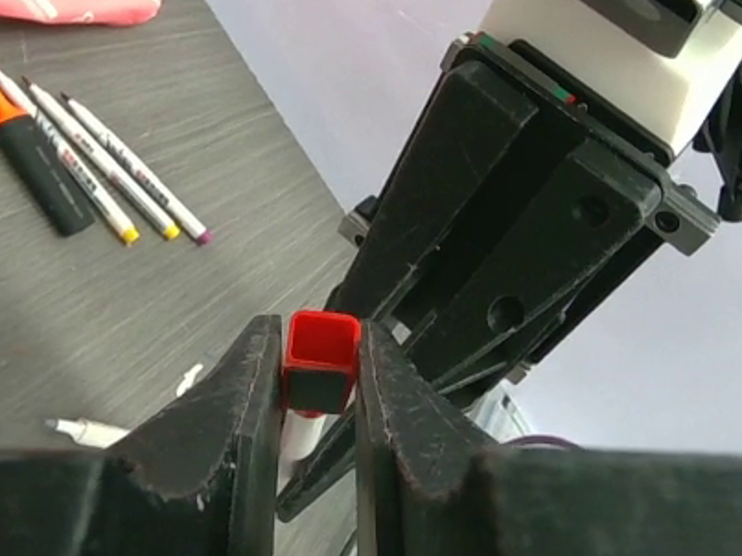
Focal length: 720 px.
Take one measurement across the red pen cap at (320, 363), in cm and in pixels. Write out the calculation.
Actual size ≈ 2.1 cm
Endpoints: (317, 416), (324, 311)
Size in the image = sqrt((324 - 317)^2 + (416 - 311)^2) = 105 px
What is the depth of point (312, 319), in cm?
13.2
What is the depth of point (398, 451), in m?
0.081
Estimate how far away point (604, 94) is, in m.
0.175
